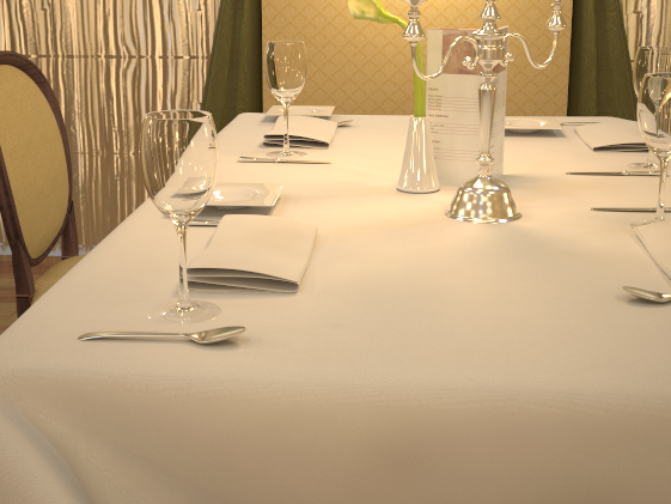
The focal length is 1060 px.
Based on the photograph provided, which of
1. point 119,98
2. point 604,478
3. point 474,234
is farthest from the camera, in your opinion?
point 119,98

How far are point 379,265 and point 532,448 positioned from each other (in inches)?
17.3

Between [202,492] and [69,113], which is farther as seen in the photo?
[69,113]

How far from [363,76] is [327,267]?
2.45 meters

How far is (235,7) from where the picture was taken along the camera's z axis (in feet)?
12.3

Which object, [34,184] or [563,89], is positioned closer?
[34,184]

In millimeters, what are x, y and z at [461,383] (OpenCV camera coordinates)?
(121, 126, 1032)

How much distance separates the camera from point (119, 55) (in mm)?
3970

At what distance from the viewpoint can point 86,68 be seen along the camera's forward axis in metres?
3.99

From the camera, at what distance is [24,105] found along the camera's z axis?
2.28 m

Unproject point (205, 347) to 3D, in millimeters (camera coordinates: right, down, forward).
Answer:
(-136, 99, 1110)

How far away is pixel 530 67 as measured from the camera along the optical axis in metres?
3.70

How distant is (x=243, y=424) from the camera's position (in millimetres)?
1033

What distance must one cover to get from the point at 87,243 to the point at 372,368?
328cm

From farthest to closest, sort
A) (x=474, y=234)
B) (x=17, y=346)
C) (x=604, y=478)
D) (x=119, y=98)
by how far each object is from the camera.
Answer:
(x=119, y=98)
(x=474, y=234)
(x=17, y=346)
(x=604, y=478)

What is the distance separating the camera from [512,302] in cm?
126

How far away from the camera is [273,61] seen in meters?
2.07

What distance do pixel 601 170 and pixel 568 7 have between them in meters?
1.79

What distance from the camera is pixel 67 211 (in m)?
2.48

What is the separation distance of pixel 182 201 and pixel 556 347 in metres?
0.43

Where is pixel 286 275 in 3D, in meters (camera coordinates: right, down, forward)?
(-0.06, 0.03, 1.29)

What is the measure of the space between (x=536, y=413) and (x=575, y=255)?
48cm

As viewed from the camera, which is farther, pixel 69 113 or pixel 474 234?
pixel 69 113
